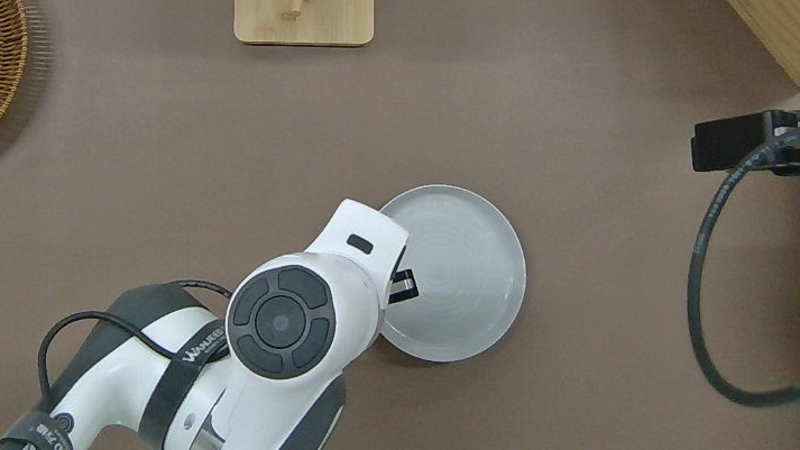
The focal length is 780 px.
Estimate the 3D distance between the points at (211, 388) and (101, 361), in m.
0.076
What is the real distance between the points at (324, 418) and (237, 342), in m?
0.087
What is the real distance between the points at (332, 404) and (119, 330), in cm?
15.4
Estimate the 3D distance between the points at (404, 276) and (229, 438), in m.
0.275
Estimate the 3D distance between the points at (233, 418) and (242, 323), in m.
0.066
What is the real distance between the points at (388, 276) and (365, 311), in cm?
8.1
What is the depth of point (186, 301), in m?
0.573
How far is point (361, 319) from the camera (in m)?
0.531
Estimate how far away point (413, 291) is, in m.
0.732
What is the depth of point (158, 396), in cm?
52.1
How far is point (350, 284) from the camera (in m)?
0.530
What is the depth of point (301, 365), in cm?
47.6
